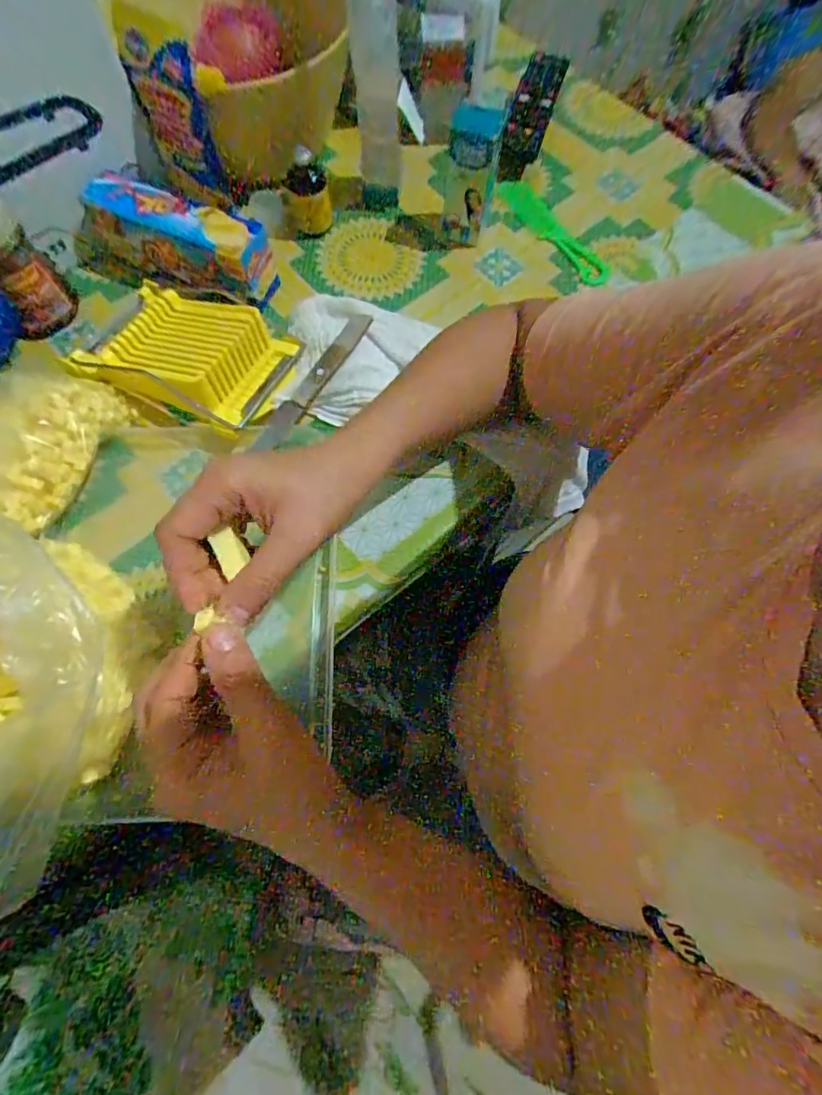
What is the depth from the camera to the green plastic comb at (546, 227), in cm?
53.3
